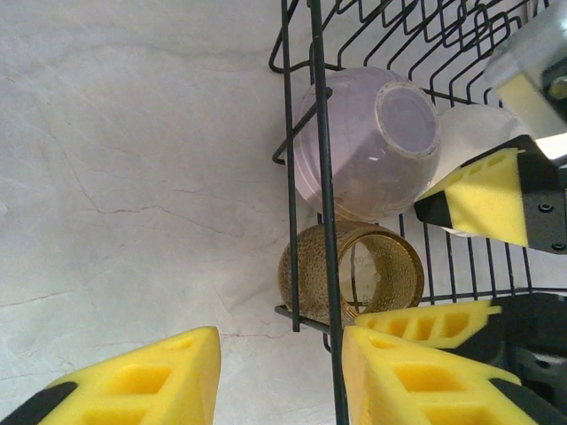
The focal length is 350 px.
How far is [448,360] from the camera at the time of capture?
70 millimetres

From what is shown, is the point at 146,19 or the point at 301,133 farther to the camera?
the point at 146,19

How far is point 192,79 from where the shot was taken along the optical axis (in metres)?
0.258

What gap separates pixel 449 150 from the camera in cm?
26.1

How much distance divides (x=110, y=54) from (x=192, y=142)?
81 millimetres

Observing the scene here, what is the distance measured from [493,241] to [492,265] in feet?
0.085

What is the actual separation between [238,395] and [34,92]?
0.234 metres

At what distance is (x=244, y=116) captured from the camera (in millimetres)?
269

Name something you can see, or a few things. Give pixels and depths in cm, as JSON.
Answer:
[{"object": "bowl", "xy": [368, 146], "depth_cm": 20.1}, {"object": "amber cup", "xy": [354, 274], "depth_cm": 25.4}]

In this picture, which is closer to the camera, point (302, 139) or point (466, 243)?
point (302, 139)

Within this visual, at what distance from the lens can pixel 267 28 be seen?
0.959ft

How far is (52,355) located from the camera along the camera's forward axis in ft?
0.637

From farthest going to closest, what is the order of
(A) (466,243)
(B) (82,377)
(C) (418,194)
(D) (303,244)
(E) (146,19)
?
(A) (466,243)
(E) (146,19)
(C) (418,194)
(D) (303,244)
(B) (82,377)

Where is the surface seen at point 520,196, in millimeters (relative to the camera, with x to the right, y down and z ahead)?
(127, -9, 180)

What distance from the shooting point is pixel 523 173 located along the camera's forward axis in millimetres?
174

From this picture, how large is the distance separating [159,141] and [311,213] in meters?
0.124

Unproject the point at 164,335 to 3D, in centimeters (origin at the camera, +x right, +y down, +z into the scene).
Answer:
(-7.2, 7.7, 21.8)

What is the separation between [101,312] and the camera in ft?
0.680
